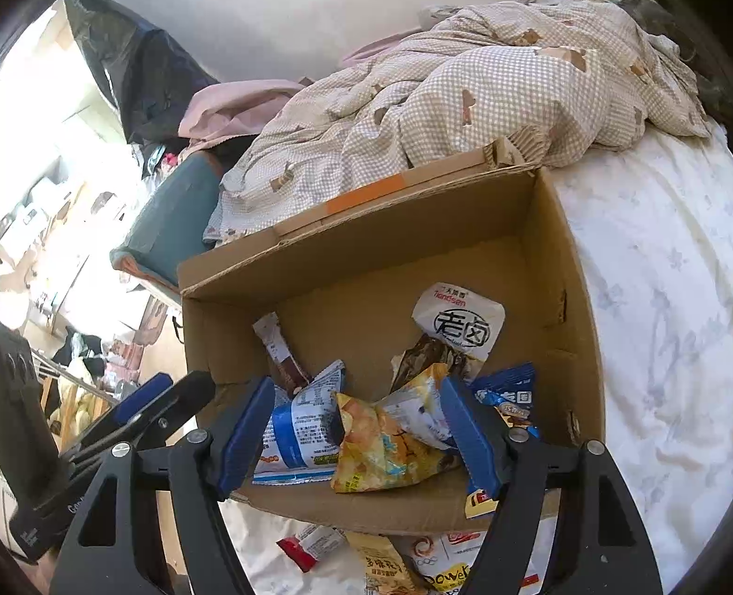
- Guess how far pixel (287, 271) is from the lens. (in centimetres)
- approx. 21.4 cm
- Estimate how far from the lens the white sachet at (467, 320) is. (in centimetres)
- approx. 20.5 cm
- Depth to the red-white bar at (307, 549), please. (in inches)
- approx. 7.3 in
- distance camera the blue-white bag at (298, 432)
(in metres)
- approx. 0.200 m
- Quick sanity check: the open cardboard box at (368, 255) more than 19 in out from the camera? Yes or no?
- no
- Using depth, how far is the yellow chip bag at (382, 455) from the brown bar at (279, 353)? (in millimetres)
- approx. 151 mm
